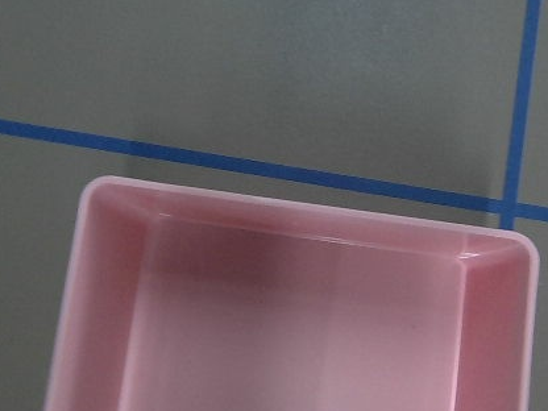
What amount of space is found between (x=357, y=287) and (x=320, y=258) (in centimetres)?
3.2

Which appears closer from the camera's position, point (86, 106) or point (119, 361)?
point (119, 361)

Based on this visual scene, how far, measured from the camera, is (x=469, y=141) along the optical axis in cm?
43.0

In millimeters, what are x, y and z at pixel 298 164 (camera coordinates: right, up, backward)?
(17, 30, -434)

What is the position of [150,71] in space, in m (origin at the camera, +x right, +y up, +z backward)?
(-0.089, 0.097, -0.447)

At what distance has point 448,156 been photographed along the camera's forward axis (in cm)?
42.9

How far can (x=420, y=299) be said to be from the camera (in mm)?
416

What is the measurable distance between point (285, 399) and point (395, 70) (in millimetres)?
245

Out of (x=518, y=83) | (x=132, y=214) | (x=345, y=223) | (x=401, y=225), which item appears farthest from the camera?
(x=518, y=83)

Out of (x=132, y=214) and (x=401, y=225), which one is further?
(x=132, y=214)

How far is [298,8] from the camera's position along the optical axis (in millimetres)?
448

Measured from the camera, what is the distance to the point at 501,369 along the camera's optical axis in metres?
0.34

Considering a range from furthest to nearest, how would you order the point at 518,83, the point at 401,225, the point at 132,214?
the point at 518,83, the point at 132,214, the point at 401,225

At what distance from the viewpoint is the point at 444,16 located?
0.44 meters

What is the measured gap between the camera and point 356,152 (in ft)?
1.42

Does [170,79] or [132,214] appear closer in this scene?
[132,214]

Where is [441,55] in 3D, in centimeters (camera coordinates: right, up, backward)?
(12.2, 10.9, -43.8)

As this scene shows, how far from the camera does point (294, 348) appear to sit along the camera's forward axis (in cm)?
41.6

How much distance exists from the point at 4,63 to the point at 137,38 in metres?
0.10

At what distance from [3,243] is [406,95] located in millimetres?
304

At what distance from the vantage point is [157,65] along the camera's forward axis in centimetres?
44.8

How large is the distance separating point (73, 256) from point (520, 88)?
32.3cm

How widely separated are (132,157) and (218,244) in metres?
0.09
